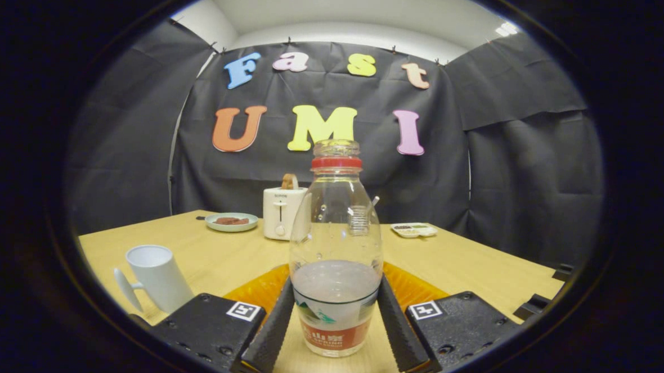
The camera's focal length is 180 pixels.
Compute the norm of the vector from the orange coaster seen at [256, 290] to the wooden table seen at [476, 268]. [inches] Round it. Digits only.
16
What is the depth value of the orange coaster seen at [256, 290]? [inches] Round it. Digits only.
4
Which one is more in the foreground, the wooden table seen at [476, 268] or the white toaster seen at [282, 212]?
wooden table
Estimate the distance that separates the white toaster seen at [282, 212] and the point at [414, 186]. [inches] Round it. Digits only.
27
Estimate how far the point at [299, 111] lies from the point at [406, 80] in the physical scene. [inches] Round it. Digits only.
29
